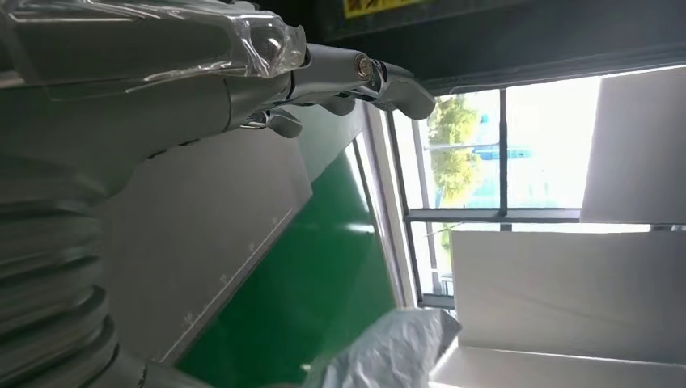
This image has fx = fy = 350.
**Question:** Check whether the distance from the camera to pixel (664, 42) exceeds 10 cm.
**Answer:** yep

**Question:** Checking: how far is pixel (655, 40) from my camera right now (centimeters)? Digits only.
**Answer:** 23.6

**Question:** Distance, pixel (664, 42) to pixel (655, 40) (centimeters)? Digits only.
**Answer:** 0.5

